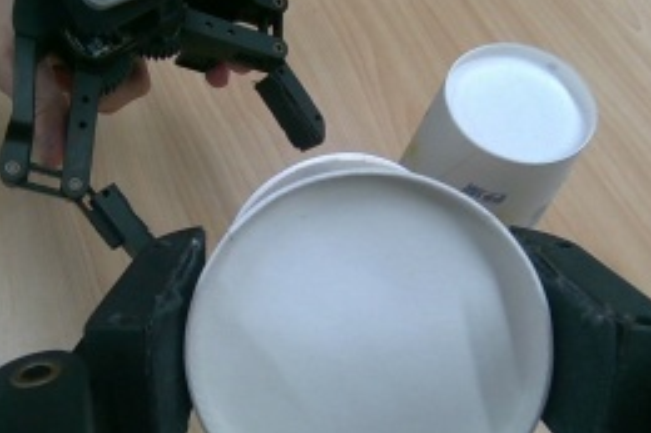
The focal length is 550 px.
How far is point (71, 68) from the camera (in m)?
0.23
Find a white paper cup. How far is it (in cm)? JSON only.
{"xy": [502, 138], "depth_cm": 18.1}
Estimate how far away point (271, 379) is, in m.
0.08
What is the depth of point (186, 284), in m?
0.09
